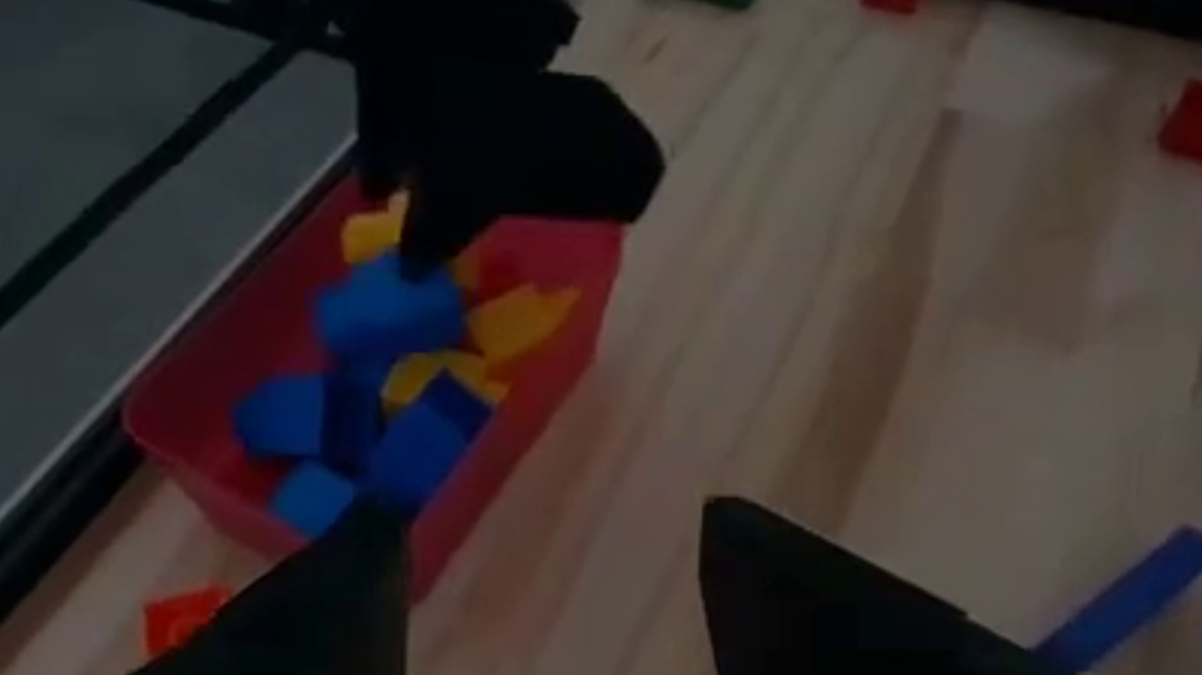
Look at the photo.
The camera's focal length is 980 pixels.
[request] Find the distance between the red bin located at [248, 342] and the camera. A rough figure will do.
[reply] 0.41 meters.
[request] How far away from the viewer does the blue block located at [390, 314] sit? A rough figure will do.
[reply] 0.39 meters.
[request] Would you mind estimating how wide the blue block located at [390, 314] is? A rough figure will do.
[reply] 0.04 meters.
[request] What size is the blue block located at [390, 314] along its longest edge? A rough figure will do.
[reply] 0.06 meters.
